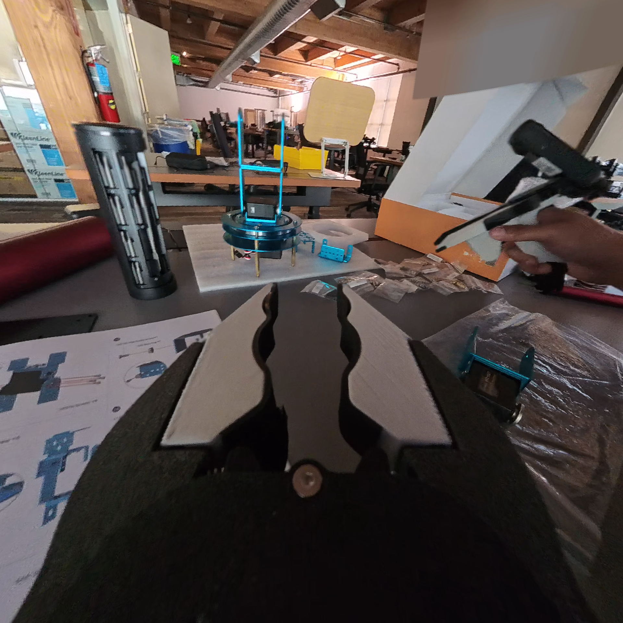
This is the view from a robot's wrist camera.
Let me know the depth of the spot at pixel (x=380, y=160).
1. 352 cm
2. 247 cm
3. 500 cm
1.
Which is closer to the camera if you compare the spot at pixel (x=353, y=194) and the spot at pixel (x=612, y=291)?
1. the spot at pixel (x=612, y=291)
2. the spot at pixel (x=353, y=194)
1.
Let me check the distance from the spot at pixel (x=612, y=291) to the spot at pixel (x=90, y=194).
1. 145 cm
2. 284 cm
2.
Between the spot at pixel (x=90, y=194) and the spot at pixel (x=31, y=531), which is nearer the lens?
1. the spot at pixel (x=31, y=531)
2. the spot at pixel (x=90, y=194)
1.
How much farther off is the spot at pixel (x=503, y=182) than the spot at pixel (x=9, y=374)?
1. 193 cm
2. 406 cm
1.
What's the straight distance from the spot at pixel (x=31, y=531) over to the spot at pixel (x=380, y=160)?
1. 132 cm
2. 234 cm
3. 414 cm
3.
